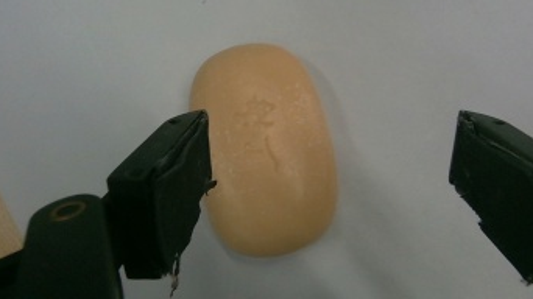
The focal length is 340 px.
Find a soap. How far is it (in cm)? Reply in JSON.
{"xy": [268, 148], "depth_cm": 13.4}
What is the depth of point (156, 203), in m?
0.065
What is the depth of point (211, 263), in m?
0.145
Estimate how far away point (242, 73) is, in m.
0.145
